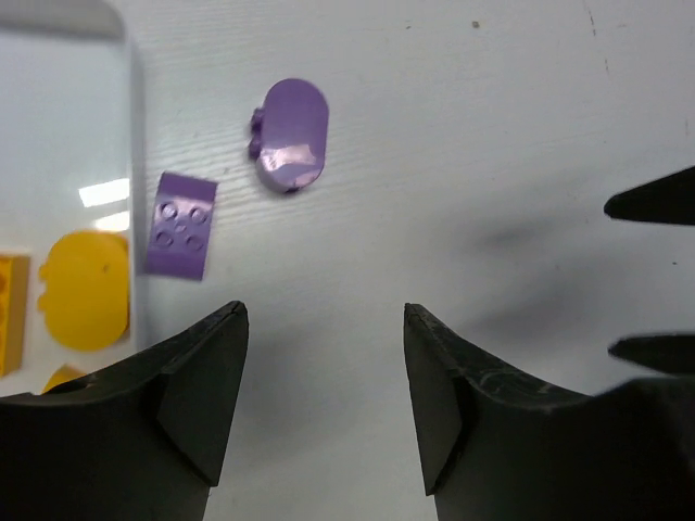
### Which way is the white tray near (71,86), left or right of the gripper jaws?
Left!

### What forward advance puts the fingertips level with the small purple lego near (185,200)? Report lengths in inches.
3.9 in along the approach axis.

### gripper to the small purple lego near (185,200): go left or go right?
Left for the small purple lego near (185,200).

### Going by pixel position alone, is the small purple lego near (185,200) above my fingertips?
Yes.

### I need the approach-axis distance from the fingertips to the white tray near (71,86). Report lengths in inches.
Approximately 5.7 in.

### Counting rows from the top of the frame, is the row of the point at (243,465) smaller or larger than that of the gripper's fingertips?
The row number is larger for the point at (243,465).

